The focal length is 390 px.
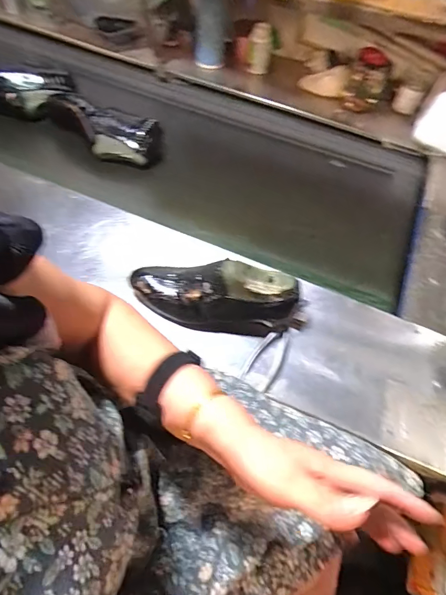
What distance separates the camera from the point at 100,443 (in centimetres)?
29.4

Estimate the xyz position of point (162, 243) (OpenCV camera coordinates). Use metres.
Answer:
(-0.108, -0.097, 0.695)

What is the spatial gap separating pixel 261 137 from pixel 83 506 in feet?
2.877

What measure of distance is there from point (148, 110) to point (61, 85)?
19.9cm

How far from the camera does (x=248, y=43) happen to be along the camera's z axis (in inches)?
37.47

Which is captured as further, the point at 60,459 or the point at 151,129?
the point at 151,129

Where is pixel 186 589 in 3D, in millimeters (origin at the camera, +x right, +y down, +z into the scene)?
(-39, 316, 417)

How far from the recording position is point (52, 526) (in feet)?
0.823

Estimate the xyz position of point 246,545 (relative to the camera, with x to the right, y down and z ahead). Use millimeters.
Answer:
(31, 319, 497)

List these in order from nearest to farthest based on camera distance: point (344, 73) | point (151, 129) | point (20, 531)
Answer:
point (20, 531), point (151, 129), point (344, 73)

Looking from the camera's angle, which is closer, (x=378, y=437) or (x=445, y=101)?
(x=378, y=437)

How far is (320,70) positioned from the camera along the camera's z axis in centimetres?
102.7

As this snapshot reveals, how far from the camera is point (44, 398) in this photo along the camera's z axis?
244mm

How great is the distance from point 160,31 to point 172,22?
0.124 feet

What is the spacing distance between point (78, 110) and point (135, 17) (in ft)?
1.322

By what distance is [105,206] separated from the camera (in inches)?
28.86

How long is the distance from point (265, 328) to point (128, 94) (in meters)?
0.717

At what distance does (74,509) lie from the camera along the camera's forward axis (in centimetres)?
26.4

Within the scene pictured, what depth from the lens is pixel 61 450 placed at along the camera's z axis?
0.250 metres

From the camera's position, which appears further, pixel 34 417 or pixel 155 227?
pixel 155 227

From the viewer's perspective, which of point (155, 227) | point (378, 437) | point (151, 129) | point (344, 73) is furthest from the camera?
point (344, 73)

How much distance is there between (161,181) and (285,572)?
754mm

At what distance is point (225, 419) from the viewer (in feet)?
1.077
